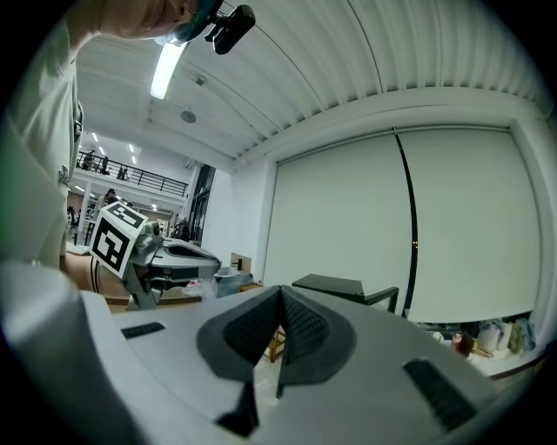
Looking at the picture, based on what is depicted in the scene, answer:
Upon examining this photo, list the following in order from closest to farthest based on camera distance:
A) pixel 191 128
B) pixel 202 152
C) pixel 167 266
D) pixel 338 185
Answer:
pixel 167 266
pixel 338 185
pixel 191 128
pixel 202 152

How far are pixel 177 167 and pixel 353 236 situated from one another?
9.705 m

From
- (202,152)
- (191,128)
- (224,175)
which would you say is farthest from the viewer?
(224,175)

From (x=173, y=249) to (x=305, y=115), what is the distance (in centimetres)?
212.8

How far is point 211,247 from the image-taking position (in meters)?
3.036

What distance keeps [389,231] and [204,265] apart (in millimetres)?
1455

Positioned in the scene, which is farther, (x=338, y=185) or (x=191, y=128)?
(x=191, y=128)

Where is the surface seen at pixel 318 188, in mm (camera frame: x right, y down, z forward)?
(494, -450, 1645)

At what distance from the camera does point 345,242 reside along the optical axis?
1.321 meters

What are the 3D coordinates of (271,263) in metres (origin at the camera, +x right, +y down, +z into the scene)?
(-0.121, 0.617, 1.918)

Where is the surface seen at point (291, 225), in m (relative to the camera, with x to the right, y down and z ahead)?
(0.154, 0.040, 1.822)

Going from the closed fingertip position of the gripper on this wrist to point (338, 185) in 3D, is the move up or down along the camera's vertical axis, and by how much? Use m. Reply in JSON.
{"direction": "up", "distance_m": 0.500}

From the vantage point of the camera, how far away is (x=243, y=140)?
2.219 m

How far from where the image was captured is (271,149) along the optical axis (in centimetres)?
209.0

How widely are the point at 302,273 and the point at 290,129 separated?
2.069 meters

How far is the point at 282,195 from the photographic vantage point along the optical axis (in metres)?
2.031

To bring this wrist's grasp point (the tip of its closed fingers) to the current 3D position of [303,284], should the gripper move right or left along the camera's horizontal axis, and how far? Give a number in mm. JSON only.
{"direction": "right", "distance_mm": 141}

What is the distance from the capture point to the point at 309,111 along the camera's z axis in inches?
57.96

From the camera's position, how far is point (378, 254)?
108.6 centimetres

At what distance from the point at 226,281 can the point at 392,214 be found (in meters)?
1.955

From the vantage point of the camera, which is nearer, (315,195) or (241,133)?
(315,195)

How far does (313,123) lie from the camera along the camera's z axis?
1505 millimetres

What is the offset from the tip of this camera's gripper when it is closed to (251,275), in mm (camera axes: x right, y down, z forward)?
(-406, 733, 1732)

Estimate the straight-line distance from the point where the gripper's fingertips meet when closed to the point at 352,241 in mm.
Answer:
1404

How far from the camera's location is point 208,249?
3.176 meters

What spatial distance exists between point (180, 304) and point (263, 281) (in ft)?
4.791

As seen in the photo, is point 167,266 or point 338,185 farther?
point 338,185
